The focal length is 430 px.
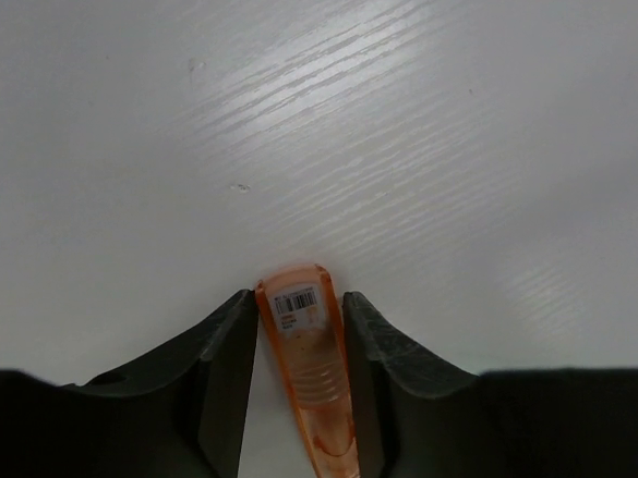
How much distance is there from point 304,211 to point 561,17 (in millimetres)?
109

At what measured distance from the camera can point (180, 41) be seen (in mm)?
137

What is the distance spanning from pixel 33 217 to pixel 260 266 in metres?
0.08

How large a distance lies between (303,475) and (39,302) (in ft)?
0.36

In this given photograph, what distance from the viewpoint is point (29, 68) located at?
13.4 centimetres

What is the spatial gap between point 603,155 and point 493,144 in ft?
0.13

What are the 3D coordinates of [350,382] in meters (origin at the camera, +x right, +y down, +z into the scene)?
(0.009, 0.042, 0.123)

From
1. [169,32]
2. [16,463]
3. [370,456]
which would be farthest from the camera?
[169,32]

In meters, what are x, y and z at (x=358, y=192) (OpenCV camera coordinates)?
(0.013, -0.016, 0.146)

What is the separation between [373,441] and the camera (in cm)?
7.7

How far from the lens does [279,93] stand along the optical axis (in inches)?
5.55

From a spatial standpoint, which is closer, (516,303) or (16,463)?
(16,463)

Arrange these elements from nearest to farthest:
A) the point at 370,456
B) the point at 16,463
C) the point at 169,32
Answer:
the point at 16,463 < the point at 370,456 < the point at 169,32

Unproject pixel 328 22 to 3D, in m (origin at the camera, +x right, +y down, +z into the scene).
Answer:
(0.003, -0.070, 0.140)

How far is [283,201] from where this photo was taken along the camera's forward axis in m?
0.14

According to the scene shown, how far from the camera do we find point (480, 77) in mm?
145

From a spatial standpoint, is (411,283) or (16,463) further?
(411,283)

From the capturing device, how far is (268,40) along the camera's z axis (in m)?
0.14

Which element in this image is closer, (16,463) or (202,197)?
(16,463)

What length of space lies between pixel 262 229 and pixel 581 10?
13.1 centimetres

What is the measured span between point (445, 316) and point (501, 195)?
4.7cm

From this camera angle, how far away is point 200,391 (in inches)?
3.01

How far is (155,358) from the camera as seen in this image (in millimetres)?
85
